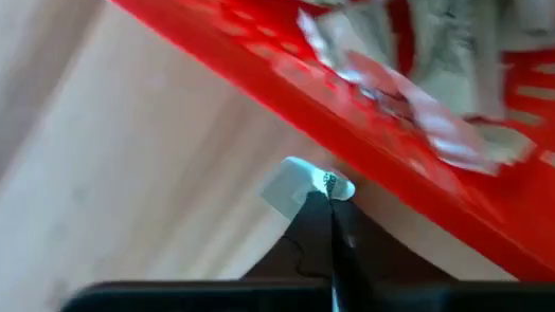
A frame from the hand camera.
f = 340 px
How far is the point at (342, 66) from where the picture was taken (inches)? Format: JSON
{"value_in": 3.2}
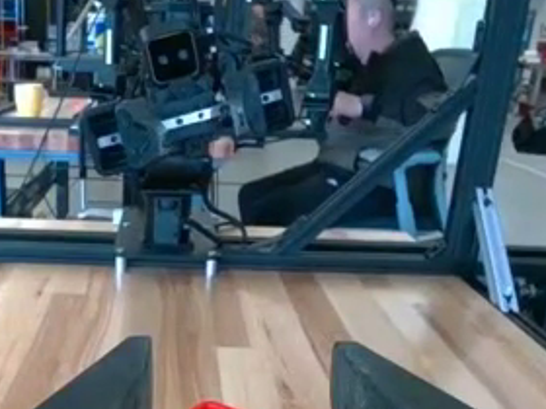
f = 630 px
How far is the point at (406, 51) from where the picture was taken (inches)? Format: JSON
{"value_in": 81.4}
